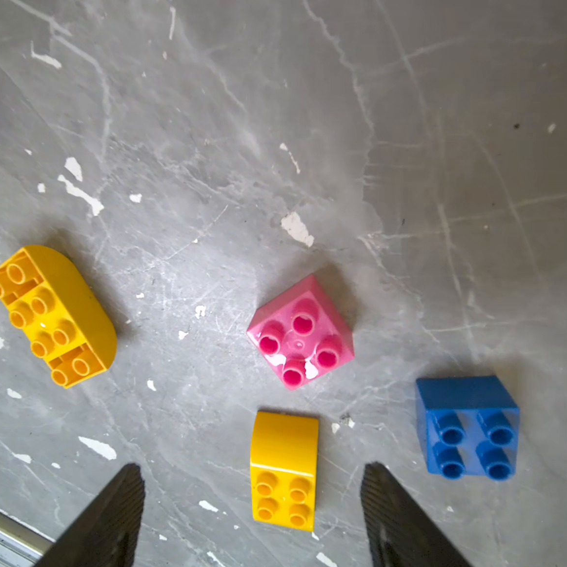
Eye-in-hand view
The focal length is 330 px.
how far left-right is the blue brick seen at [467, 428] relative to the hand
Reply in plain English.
About 8.6 centimeters to the right.

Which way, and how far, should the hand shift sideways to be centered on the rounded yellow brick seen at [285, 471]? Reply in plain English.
Probably 1.8 centimeters to the right.

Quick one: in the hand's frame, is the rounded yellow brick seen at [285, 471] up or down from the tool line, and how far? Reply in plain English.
Move 5.3 centimeters down.

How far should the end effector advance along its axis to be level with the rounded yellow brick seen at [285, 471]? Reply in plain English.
About 4.3 centimeters.

